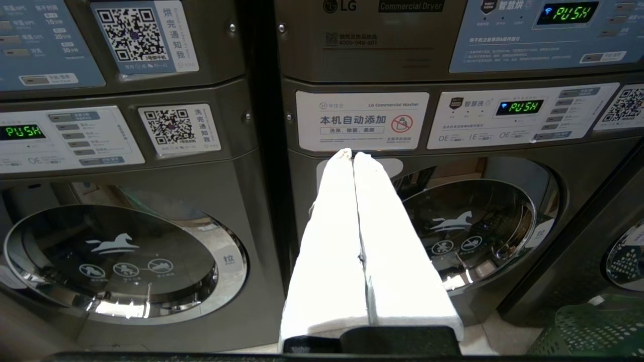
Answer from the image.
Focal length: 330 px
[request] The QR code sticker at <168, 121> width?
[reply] ~6.2 cm
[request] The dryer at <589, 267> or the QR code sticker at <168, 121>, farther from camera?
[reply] the dryer
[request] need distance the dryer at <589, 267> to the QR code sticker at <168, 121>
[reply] ~114.1 cm
